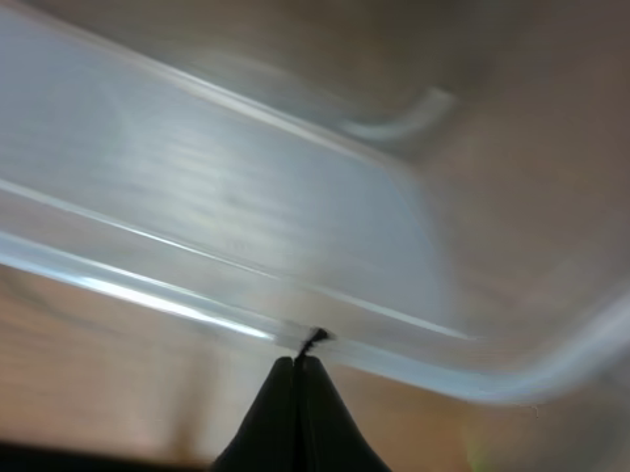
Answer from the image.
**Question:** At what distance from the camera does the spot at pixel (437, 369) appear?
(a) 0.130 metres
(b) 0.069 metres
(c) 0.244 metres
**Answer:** (c) 0.244 metres

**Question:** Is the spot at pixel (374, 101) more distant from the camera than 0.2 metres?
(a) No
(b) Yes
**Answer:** (a) No

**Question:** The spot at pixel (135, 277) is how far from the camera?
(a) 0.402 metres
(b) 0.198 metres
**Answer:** (b) 0.198 metres

